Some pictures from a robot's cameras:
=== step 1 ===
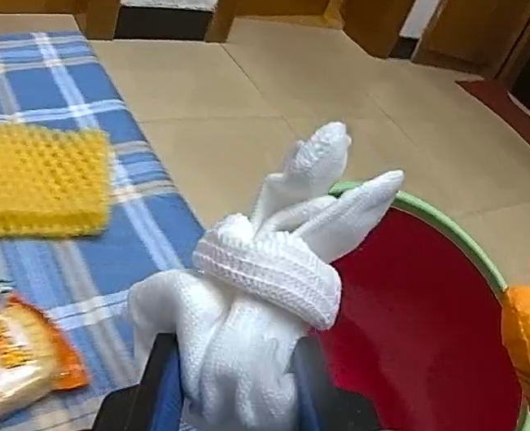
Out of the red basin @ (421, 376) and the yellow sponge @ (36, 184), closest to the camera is the yellow sponge.
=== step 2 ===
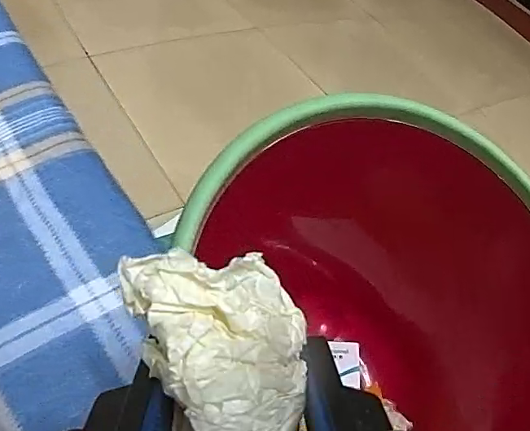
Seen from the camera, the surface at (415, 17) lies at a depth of 68.1 inches.
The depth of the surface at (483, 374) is 12.5 inches.
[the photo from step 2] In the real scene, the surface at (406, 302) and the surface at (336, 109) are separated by 7.9 inches, point to point.
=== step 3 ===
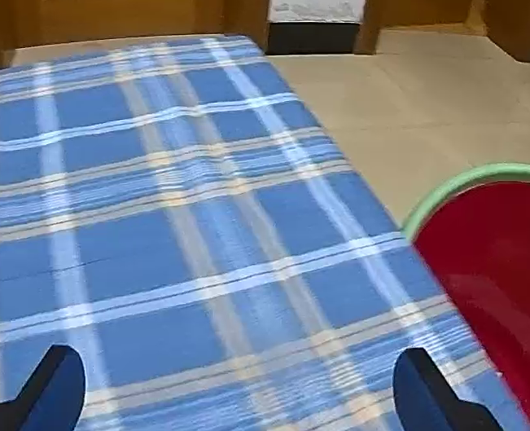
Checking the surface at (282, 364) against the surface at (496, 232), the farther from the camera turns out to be the surface at (496, 232).
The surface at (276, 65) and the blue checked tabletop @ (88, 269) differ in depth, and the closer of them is the blue checked tabletop @ (88, 269).
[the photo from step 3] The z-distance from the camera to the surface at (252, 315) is 9.2 inches.
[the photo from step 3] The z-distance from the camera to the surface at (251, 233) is 10.6 inches.
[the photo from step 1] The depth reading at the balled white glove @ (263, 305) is 4.4 inches.
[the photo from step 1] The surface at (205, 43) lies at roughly 68.3 inches from the camera.
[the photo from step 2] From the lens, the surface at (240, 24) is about 53.2 inches away.
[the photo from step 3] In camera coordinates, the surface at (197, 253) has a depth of 10.1 inches.
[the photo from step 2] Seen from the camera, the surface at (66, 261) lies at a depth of 6.2 inches.
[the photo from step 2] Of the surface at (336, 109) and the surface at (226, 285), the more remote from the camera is the surface at (336, 109).
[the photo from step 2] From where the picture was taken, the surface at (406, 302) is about 15.6 inches away.
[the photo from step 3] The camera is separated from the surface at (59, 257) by 9.6 inches.
